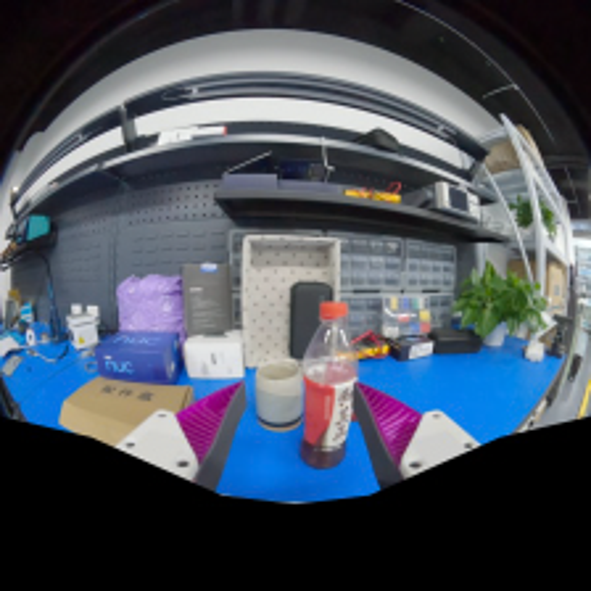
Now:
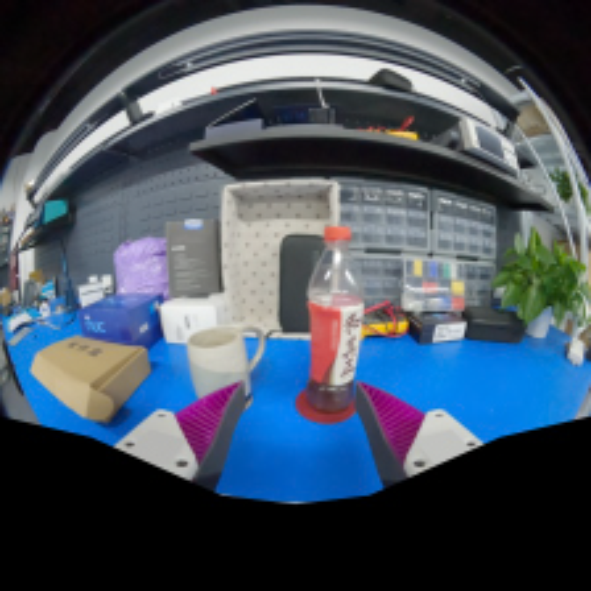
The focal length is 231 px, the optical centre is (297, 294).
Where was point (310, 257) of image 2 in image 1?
[317, 300]
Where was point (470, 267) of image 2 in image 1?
[433, 298]
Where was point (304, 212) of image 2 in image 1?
[306, 261]
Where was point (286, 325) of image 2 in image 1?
[296, 356]
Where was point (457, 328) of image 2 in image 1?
[427, 346]
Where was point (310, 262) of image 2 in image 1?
[317, 305]
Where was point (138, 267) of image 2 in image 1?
[150, 305]
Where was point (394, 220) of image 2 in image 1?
[375, 265]
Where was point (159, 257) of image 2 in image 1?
[171, 296]
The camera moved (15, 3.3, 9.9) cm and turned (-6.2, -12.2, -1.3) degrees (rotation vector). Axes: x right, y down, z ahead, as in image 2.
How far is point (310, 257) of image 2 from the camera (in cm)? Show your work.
Same point in image 1: (317, 300)
Lens distortion: small
With the camera's turn undone = (317, 300) rotated by (6.2, 12.2, 1.3) degrees = (369, 276)
Disparity in x = 369 - 310 = 59 px
Pixels from centre = 369 - 297 = 72 px
Depth = (focal length × move right - pixels from centre × move ahead) / disparity = (231 × 15 - 72 × 9.9) / 59 = (3465 - 712.8) / 59 = 2752.2 / 59 = 46.6 cm
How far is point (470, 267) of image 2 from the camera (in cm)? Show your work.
Same point in image 1: (433, 298)
Lens distortion: too large to triangulate
Estimated depth ≈ 52.8 cm
